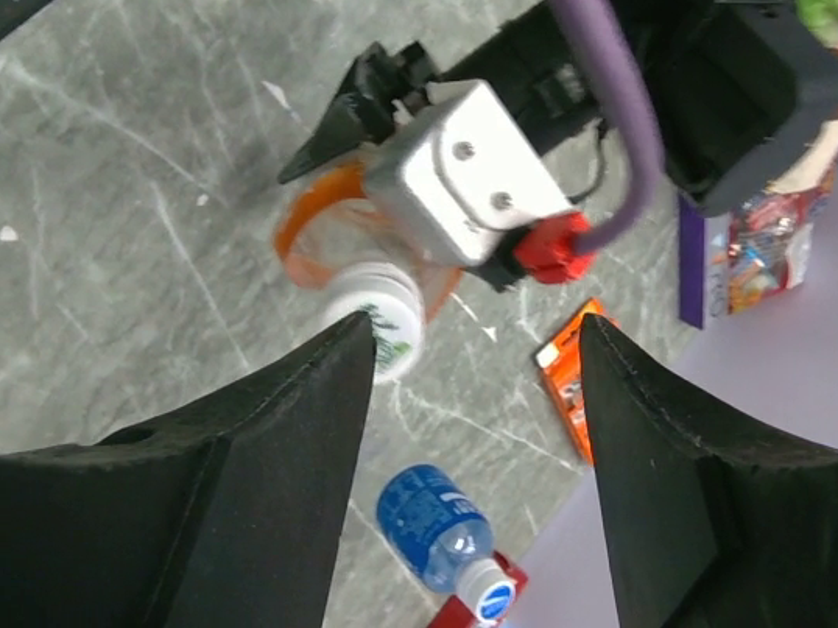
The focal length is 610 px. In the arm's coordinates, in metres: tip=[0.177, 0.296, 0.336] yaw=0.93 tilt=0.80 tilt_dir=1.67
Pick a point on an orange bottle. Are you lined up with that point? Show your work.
Orange bottle: at (318, 228)
Spot straight below the gripper: (403, 279)
Error right in the picture ≈ -0.008 m
Error up in the picture ≈ 0.005 m
Picture right, in the arm's axes = (cos(yaw), sin(yaw)) = (cos(0.93), sin(0.93)) = (0.598, 0.802)
Picture up, in the arm's axes = (-sin(yaw), cos(yaw)) = (-0.802, 0.598)
Move = error right · picture right + error up · picture up = -0.008 · (0.598, 0.802) + 0.005 · (-0.802, 0.598) = (-0.009, -0.003) m
Target = tip + move = (0.177, 0.296) + (-0.009, -0.003) = (0.168, 0.293) m
Distance to move = √((-0.009)² + (-0.003)²) = 0.009 m
Lined up (within 0.02 m)? 0.009 < 0.02, so yes
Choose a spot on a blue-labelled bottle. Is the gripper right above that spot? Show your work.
Blue-labelled bottle: at (430, 518)
Spot straight below the gripper: (403, 279)
Error right in the picture ≈ 0.080 m
Error up in the picture ≈ -0.250 m
Picture right, in the arm's axes = (cos(yaw), sin(yaw)) = (cos(0.93), sin(0.93)) = (0.598, 0.802)
Picture up, in the arm's axes = (-sin(yaw), cos(yaw)) = (-0.802, 0.598)
Move = error right · picture right + error up · picture up = 0.080 · (0.598, 0.802) + (-0.250) · (-0.802, 0.598) = (0.248, -0.085) m
Target = tip + move = (0.177, 0.296) + (0.248, -0.085) = (0.425, 0.211) m
Distance to move = √(0.248² + (-0.085)²) = 0.262 m
Lined up (within 0.02 m)? 0.262 ≥ 0.02, so no
